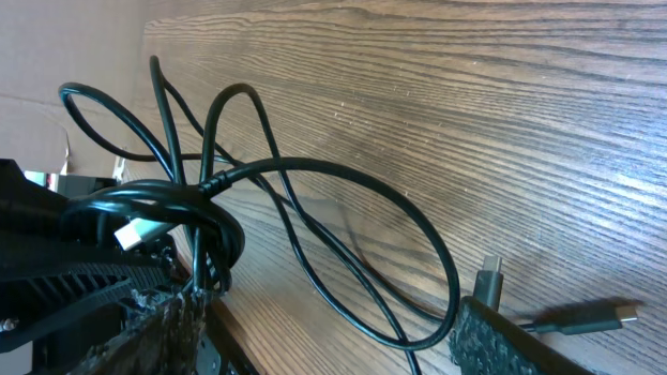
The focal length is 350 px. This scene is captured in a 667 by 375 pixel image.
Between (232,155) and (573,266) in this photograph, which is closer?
(573,266)

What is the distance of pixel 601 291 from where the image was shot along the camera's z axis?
161 mm

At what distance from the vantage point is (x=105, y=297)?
0.484 feet

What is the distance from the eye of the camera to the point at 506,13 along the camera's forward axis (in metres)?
0.198

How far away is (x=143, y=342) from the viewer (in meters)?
0.066

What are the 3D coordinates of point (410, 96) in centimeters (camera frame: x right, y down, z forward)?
(5.4, -6.3, 24.3)

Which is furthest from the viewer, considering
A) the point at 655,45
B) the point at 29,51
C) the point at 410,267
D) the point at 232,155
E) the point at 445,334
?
the point at 29,51

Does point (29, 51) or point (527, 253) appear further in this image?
point (29, 51)

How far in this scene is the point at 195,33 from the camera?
54.8 cm

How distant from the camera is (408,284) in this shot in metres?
0.237

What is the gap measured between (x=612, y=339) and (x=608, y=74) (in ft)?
0.400

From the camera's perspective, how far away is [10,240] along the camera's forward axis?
125mm

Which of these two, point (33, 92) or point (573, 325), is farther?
point (33, 92)

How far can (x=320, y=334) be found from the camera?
11.72 inches

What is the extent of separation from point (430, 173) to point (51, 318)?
211 millimetres

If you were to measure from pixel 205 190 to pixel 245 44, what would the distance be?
1.157ft

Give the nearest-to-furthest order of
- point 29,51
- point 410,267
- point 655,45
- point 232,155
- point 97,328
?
point 655,45
point 410,267
point 97,328
point 232,155
point 29,51

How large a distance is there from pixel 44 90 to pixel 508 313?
0.899m

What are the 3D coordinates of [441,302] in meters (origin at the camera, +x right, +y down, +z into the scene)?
(0.068, 0.072, 0.218)

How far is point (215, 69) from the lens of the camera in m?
0.481

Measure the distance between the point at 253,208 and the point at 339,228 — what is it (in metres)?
0.139

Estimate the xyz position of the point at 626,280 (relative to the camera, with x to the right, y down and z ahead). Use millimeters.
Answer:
(131, 41, 154)

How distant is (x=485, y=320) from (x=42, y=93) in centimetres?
91.3
